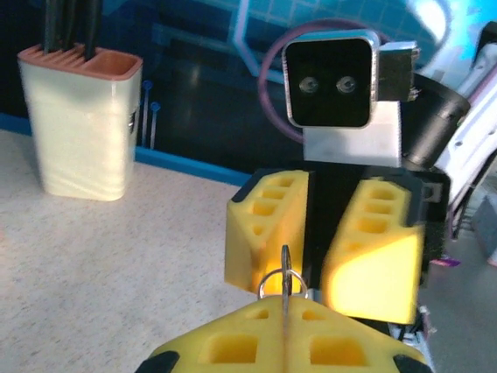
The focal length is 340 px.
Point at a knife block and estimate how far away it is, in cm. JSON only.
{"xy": [82, 102], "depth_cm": 44.4}
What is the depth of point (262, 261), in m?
0.110
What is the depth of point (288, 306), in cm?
8.2
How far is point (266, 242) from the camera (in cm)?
11.3
